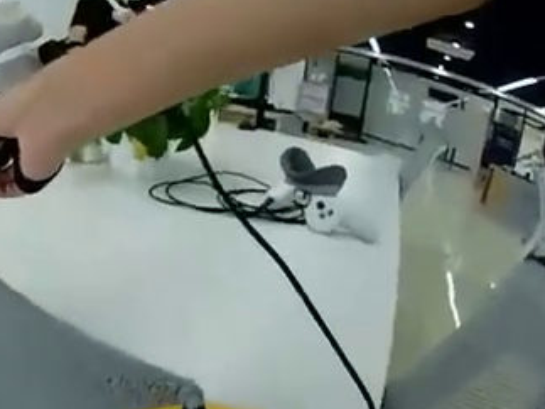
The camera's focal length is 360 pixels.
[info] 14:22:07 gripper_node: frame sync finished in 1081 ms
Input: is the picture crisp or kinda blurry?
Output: it's kinda blurry, with soft edges and not much fine detail.
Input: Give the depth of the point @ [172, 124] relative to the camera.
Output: about 65.2cm
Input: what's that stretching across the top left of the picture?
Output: it's a person's bare arm.
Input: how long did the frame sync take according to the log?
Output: the frame sync took 1081 ms.
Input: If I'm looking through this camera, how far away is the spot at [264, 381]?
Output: about 27.2cm
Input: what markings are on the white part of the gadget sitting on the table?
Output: it has a few small dark round spots on it.
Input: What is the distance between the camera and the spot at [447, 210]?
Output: about 386.0cm
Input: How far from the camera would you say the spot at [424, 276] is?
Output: about 234.4cm
